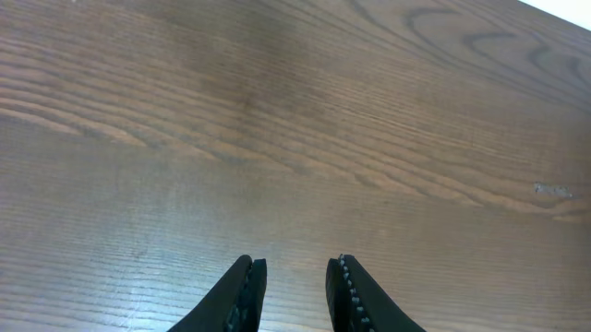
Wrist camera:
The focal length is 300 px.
What's the camera depth reading for pixel (39, 148)? In cm, please. Format: JSON
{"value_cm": 28.6}
Could you estimate how far pixel (338, 205) is from the camera? In cm, please. Format: JSON
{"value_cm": 36.8}
the camera and pixel (67, 177) less than 20 centimeters apart? Format: JSON
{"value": false}
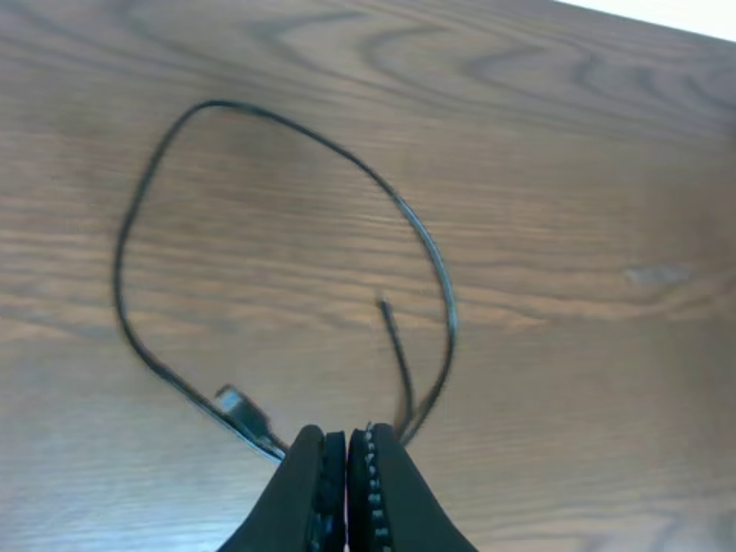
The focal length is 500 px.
What's the camera depth reading for pixel (6, 54)? In cm, please. Format: JSON
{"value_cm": 33.7}
Could you estimate how far pixel (327, 508) is from the camera? In cm, please. Format: JSON
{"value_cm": 7.4}
the camera and pixel (100, 169) less than 60 centimeters apart? Format: JSON
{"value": true}
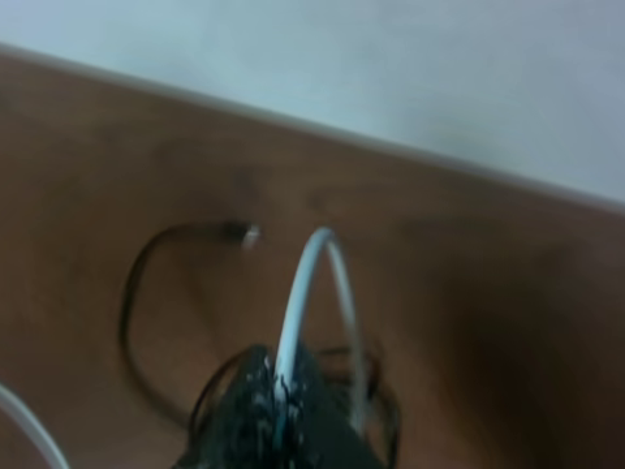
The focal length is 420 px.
What's the camera depth reading for pixel (162, 43)? In cm, please. Format: JSON
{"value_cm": 50.2}
Could you estimate how far pixel (94, 43) is from the camera? In cm, please. Format: JSON
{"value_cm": 54.0}
the camera and pixel (333, 192) less than 100 centimeters apart? Format: JSON
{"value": true}
